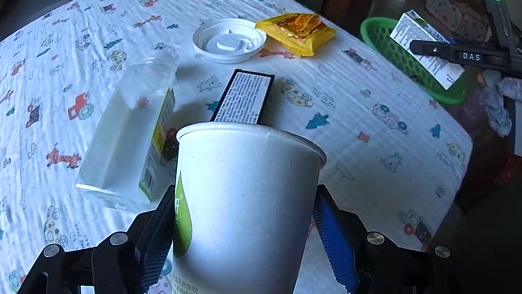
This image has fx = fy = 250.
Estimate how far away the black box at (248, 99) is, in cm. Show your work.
Actual size: about 4.1 cm
Endpoints: (224, 91), (263, 105)
Size in pixels = sqrt((263 - 224)^2 + (105 - 91)^2) = 41 px
Distance = focal length * actual size / size in pixels = 250 * 4.1 / 41 = 25.0 cm
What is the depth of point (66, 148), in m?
0.207
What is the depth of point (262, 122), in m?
0.223
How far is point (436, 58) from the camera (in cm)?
23.3
